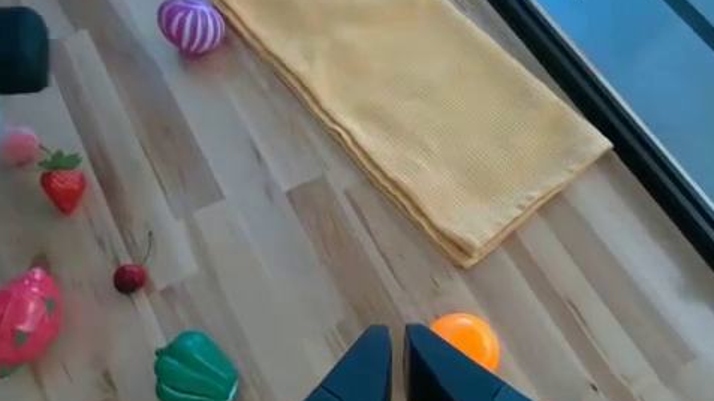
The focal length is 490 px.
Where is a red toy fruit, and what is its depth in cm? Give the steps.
Position in the image: (62, 180)
Endpoints: (61, 152), (66, 214)
Size in the image = √((66 - 61)² + (214 - 152)²) = 62 px
True size ≈ 5.1 cm
Distance = focal length · true size / size in the image = 490 · 5.1 / 62 = 40.3 cm
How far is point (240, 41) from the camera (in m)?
0.478
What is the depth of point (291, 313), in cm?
37.8
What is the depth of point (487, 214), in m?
0.408
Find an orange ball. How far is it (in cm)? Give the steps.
Position in the image: (467, 332)
Endpoints: (443, 316), (498, 354)
Size in the image = √((498 - 443)² + (354 - 316)²) = 67 px
True size ≈ 4.7 cm
Distance = focal length · true size / size in the image = 490 · 4.7 / 67 = 34.4 cm
